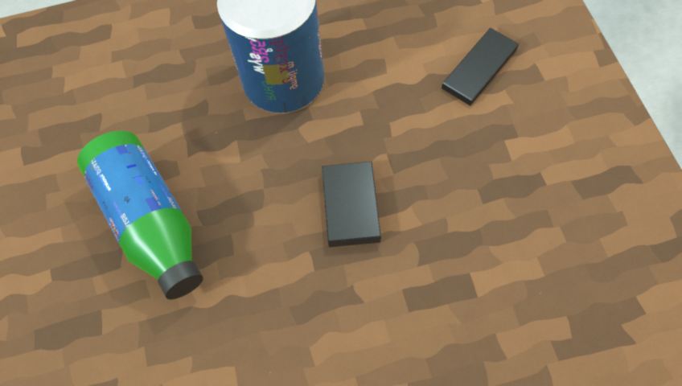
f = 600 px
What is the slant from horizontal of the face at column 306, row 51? 90°
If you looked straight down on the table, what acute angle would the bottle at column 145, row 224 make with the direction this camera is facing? 29°
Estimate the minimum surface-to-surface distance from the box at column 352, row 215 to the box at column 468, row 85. 4.0 inches
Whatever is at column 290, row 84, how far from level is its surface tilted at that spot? 90°
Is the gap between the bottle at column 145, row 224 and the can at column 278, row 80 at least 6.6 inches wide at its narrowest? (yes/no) No
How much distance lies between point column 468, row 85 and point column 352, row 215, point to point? 6.3 inches
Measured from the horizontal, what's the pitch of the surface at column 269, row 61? 90°
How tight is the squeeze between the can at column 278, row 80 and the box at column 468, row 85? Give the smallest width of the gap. 4.1 inches
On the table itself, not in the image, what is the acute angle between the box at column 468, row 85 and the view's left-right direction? 51°
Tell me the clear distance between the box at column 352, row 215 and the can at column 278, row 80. 2.5 inches
